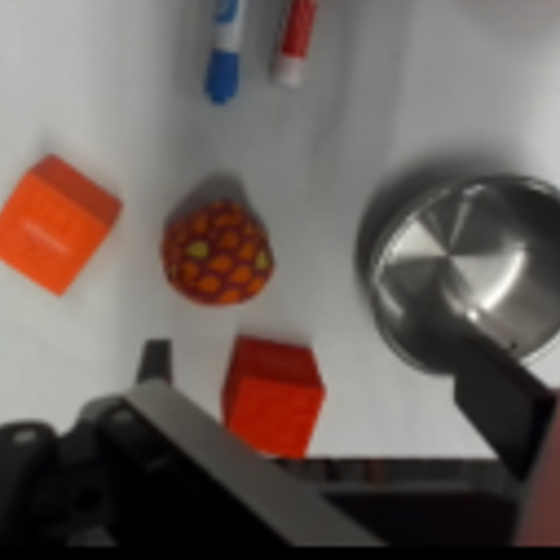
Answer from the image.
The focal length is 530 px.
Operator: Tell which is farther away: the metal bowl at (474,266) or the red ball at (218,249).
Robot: the metal bowl
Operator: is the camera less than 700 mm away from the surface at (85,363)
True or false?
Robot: true
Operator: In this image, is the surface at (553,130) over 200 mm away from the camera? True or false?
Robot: true
